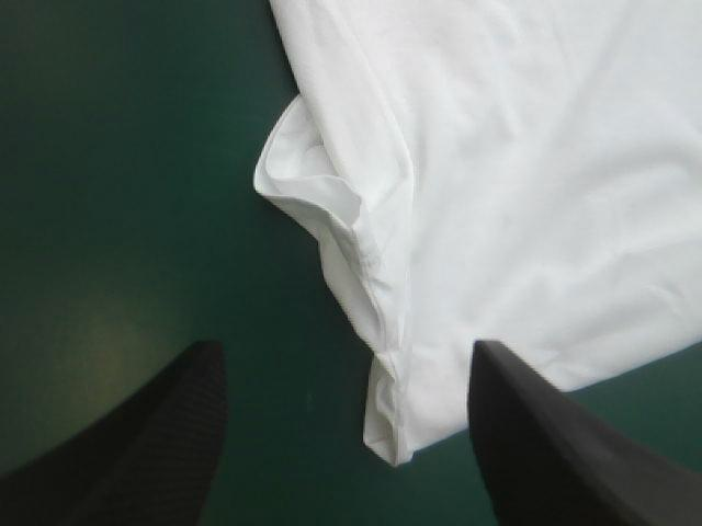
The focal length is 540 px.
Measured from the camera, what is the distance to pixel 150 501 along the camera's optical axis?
0.257ft

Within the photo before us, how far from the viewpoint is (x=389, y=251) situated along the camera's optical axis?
279 mm

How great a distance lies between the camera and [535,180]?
0.284 m

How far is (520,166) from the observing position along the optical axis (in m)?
0.284

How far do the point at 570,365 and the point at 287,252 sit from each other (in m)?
0.156

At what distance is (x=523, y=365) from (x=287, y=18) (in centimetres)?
23.8

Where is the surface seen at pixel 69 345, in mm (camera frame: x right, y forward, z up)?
(-139, 276, -55)

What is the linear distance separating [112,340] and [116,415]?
210mm

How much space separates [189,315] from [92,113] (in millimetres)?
116

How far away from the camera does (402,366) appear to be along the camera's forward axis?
264 millimetres

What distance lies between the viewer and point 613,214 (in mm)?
284

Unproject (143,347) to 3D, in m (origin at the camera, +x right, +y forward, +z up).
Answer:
(-0.103, 0.276, -0.057)

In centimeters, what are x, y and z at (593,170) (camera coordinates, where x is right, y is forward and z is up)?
(12.9, 28.5, 3.4)

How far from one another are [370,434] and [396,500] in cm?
3.5

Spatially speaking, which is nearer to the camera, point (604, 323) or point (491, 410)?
point (491, 410)

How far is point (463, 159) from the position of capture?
284 mm

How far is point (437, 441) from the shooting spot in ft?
0.902

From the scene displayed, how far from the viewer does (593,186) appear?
0.933 feet

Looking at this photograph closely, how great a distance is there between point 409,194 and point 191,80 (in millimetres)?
129
